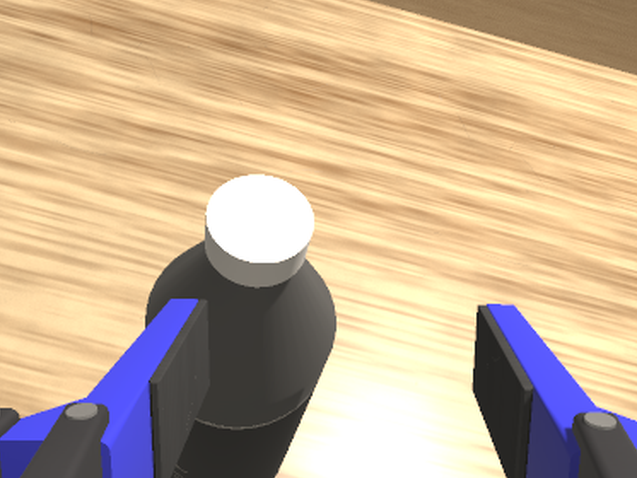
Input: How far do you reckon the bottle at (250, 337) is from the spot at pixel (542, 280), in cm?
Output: ~28.4 centimetres
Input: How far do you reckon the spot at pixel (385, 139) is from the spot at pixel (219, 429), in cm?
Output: ~29.2 centimetres
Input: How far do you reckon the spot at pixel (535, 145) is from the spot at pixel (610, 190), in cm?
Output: ~6.2 centimetres
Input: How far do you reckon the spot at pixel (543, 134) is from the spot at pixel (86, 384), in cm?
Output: ~36.3 centimetres
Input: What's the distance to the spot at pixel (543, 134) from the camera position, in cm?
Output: ~51.9 centimetres
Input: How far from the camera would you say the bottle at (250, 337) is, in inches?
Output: ~8.3 inches
